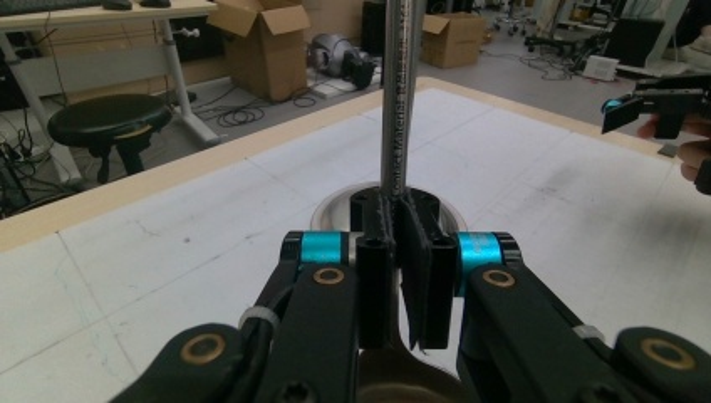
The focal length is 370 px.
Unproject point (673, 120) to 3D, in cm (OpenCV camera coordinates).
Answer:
(29.4, -7.6, 33.5)

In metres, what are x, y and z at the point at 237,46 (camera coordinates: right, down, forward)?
(-0.751, -0.984, 2.297)

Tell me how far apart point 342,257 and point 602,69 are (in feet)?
11.66

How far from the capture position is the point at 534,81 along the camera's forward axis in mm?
2799

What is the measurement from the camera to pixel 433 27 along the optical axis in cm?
284.2

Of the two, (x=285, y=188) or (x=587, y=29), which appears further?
(x=587, y=29)

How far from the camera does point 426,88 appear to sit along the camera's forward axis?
73.2 cm

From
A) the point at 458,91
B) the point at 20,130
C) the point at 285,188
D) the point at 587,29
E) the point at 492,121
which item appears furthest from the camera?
the point at 587,29

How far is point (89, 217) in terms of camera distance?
13.71 inches

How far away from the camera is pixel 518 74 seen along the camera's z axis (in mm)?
2922

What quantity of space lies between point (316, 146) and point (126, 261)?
256 millimetres

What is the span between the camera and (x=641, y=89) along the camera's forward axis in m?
0.34

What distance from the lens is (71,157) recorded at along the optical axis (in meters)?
1.57

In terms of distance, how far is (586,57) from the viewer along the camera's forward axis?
3.08 m

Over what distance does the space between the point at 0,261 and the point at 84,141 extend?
0.82m

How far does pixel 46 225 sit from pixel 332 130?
1.118 feet

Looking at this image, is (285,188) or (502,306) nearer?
(502,306)
